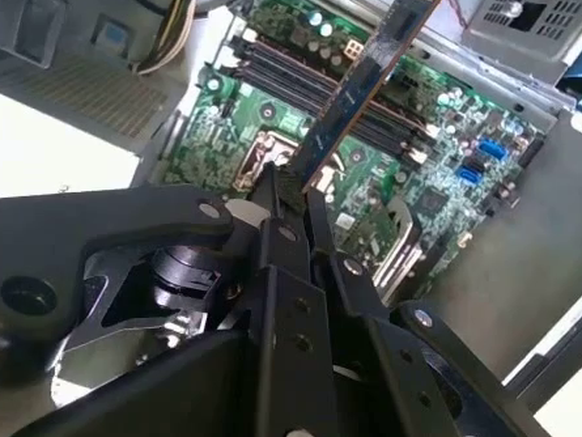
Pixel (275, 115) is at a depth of 37.8 cm.
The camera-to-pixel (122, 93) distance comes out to 30.3 cm.
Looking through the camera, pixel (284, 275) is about 9.9 cm away.
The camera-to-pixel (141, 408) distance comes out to 6.5 cm.
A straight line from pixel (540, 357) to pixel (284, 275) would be 24.3 cm long.
